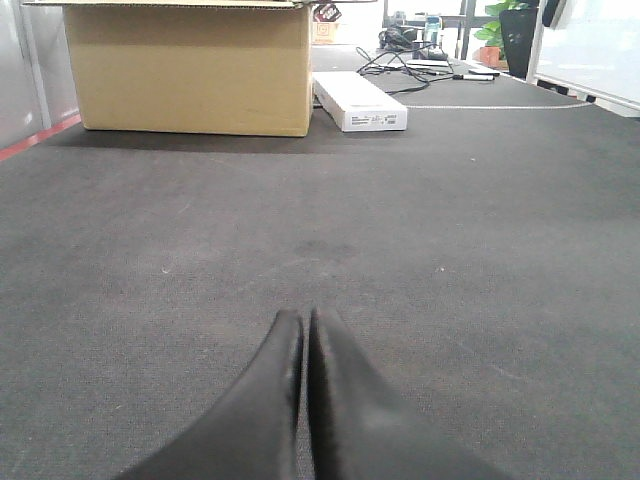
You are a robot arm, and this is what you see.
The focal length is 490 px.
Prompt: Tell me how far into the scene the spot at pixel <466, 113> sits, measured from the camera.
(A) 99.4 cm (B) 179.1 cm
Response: A

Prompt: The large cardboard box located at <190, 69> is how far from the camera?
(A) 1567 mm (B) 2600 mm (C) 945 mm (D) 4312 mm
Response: C

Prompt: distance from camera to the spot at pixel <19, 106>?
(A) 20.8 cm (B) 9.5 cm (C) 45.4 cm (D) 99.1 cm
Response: D

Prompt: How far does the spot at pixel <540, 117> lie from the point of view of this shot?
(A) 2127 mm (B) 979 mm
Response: B

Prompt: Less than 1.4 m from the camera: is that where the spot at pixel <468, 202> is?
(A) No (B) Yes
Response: B

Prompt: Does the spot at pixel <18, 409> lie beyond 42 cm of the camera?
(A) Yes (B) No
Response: B

